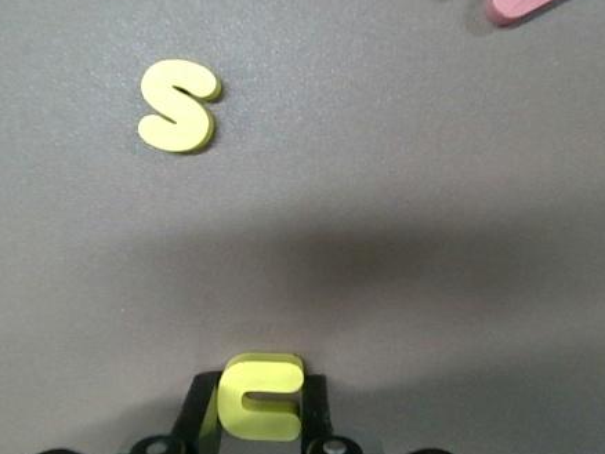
Operator: I want to know how far point (509, 112) is from the camera. Reply in plain English.
Robot: From the lens, point (509, 112) is about 14.8 centimeters away.
Operator: I want to know how far point (355, 363) is from the camera. Reply in plain English.
Robot: From the lens, point (355, 363) is about 15.7 centimeters away.
Operator: I want to know how far point (423, 360) is from the camera. Reply in plain English.
Robot: From the lens, point (423, 360) is about 15.7 centimeters away.
Operator: I want to know how far point (283, 315) is from the camera. Reply in plain English.
Robot: From the lens, point (283, 315) is about 15.5 centimeters away.
Operator: I want to know how far point (263, 432) is from the camera. Reply in plain English.
Robot: From the lens, point (263, 432) is about 15.0 centimeters away.
Operator: I want to know how far point (84, 29) is from the camera. Reply in plain English.
Robot: From the lens, point (84, 29) is about 14.5 centimeters away.
Operator: Distance of point (524, 376) from the lens? Reply in plain English.
Robot: The distance from the camera to point (524, 376) is 15.8 centimeters.
Operator: what's the real distance point (263, 432) to point (509, 112)
Reply in plain English.
Robot: The straight-line distance between point (263, 432) and point (509, 112) is 11.2 centimeters.
